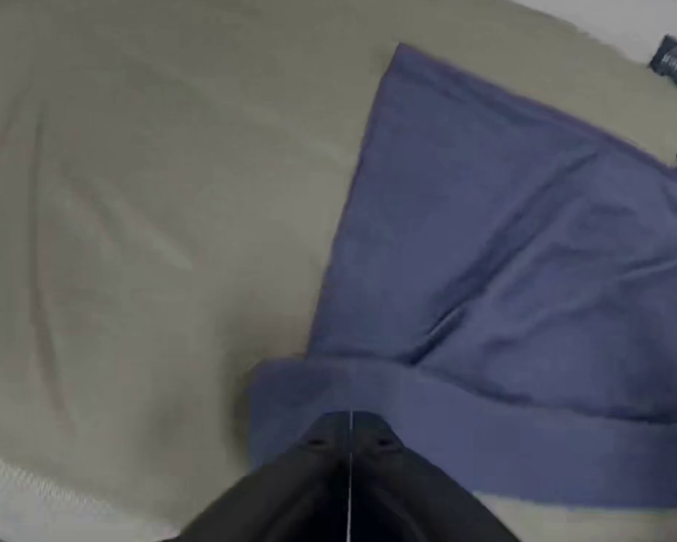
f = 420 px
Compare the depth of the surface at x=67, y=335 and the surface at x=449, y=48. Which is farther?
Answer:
the surface at x=449, y=48
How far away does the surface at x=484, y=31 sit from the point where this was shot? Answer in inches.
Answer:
23.4 inches
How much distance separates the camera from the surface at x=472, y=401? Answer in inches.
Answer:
8.4 inches
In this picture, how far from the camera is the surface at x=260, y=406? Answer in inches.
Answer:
7.7 inches
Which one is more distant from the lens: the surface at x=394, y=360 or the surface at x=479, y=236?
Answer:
the surface at x=479, y=236
